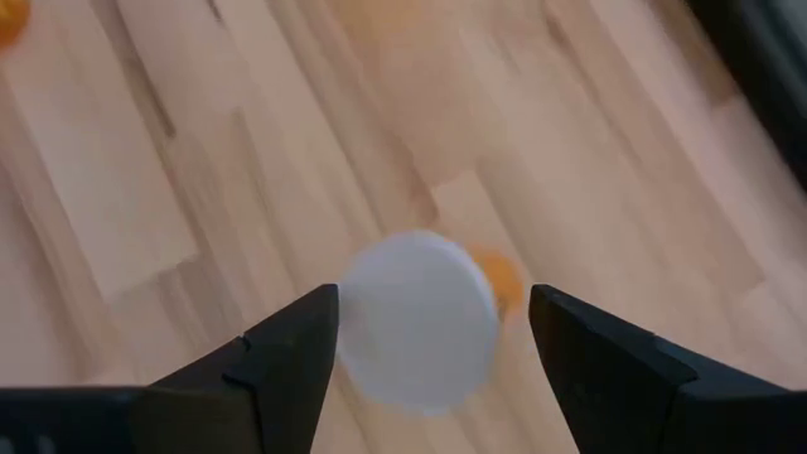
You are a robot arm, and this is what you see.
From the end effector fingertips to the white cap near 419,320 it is 0.8 centimeters.
